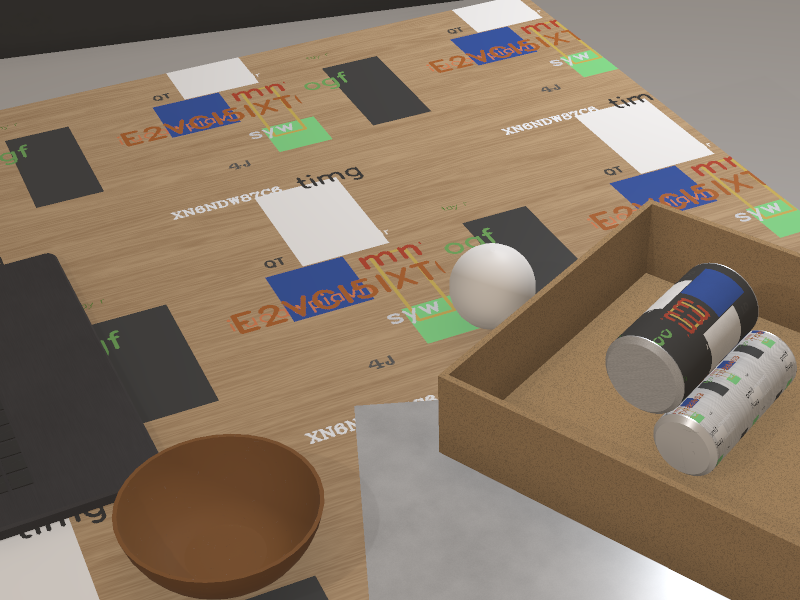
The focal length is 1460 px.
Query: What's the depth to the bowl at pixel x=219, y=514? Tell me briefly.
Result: Approximately 41.6 inches.
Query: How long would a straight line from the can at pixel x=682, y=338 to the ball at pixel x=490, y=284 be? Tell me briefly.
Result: Just about 7.6 inches.
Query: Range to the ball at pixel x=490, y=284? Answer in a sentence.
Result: Its depth is about 46.7 inches.
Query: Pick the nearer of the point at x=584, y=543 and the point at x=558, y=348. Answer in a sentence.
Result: It looks like the point at x=584, y=543 is nearer.
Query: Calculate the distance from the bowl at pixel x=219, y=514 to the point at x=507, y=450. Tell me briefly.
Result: About 8.4 inches.
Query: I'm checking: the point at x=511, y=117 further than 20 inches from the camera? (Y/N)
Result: Y
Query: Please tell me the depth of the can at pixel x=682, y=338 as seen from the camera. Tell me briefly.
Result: Roughly 41.4 inches from the viewpoint.
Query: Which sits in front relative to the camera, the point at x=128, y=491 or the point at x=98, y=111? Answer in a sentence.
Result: I'd say the point at x=128, y=491.
